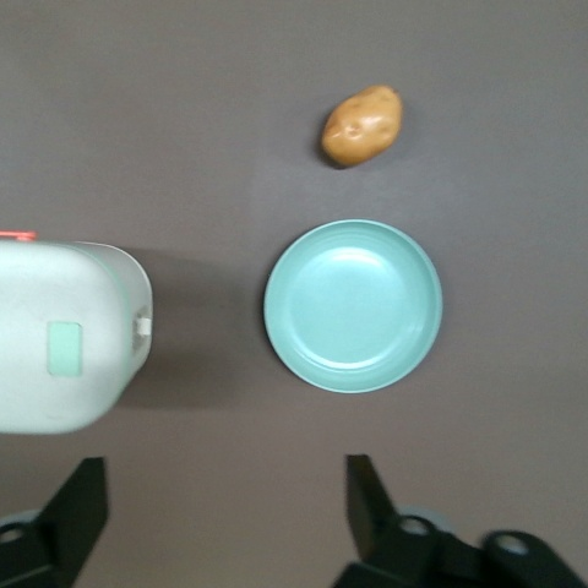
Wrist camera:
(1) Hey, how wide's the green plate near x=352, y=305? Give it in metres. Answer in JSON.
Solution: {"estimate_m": 0.20}
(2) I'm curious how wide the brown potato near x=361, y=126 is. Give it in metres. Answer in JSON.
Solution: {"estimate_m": 0.06}
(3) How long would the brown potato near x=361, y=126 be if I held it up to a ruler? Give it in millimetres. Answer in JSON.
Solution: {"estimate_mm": 94}
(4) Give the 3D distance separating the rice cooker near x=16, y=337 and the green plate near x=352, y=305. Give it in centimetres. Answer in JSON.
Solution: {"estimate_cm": 35}
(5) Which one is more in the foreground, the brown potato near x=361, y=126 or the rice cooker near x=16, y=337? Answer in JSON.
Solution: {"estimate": "rice cooker"}
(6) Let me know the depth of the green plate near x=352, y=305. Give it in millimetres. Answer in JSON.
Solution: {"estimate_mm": 546}
